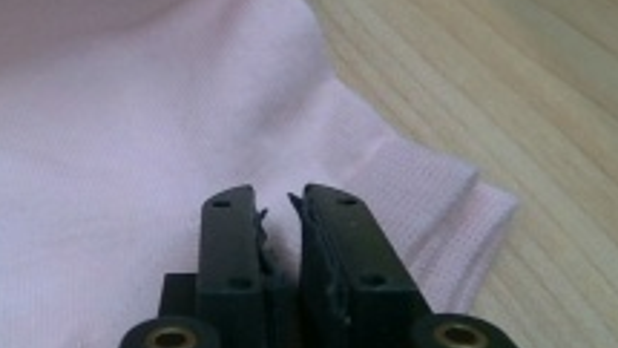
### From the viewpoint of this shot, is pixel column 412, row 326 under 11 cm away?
Yes.

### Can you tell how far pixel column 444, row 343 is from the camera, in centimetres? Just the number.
6.6

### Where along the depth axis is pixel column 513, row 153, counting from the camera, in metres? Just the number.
0.140

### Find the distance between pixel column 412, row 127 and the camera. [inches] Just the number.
5.5

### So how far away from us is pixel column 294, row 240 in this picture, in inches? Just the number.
3.9

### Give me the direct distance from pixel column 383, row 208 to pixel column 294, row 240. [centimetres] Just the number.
1.6

